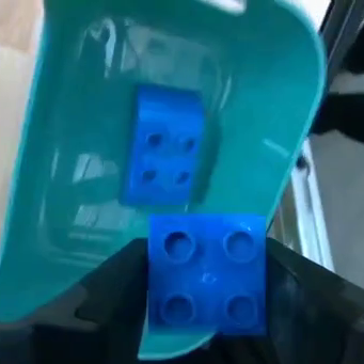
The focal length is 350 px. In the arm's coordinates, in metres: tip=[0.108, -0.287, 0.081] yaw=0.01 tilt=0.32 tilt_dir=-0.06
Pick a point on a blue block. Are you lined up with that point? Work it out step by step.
Blue block: pixel (207, 275)
Spot straight below the gripper: (206, 255)
Offset right in the image ≈ -0.007 m
Offset up in the image ≈ 0.006 m (as if seen from straight overhead; perspective puts the point's pixel below the landing spot)
Image right, in the arm's axes = (cos(yaw), sin(yaw)) = (cos(0.01), sin(0.01)) = (1.000, 0.010)
Image up, in the arm's axes = (-sin(yaw), cos(yaw)) = (-0.010, 1.000)
Move = offset right * image right + offset up * image up = -0.007 * (1.000, 0.010) + 0.006 * (-0.010, 1.000) = (-0.007, 0.006) m
Goal = tip + move = (0.108, -0.287) + (-0.007, 0.006) = (0.101, -0.281) m
Length of the move = sqrt((-0.007)^2 + 0.006^2) = 0.009 m
Lined up (within 0.02 m)? 0.009 < 0.02, so yes
